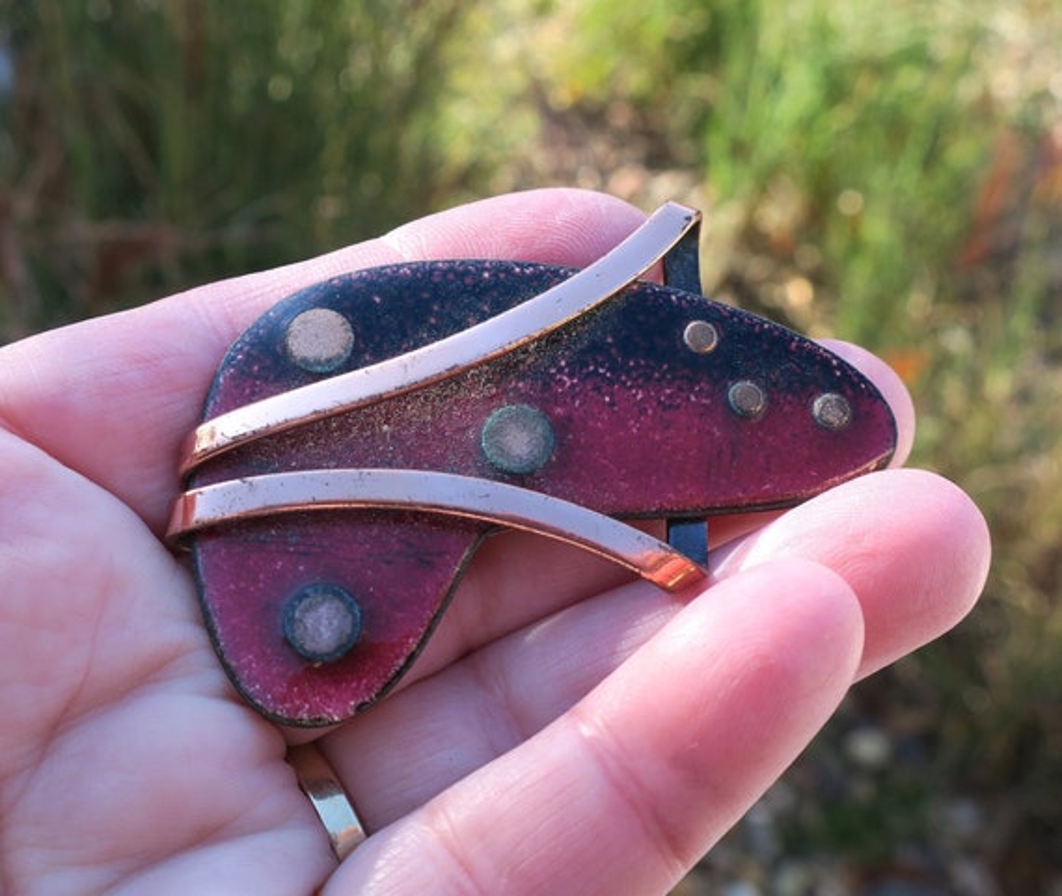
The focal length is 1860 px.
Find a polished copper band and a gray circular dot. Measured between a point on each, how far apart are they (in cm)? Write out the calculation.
Polished copper band: pixel (436, 503), depth ≈ 18.9 cm
Gray circular dot: pixel (321, 623), depth ≈ 18.4 cm
Offset in the image plane ≈ 1.6 cm
Depth offset = 18.9 - 18.4 = 0.5 cm
Distance = √(offset in the image plane² + depth offset²) = √(1.6² + 0.5²) = 1.7 cm
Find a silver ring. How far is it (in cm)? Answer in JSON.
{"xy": [326, 800], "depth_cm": 18.2}
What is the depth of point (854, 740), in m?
0.256
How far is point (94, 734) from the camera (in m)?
0.178
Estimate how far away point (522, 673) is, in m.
0.191
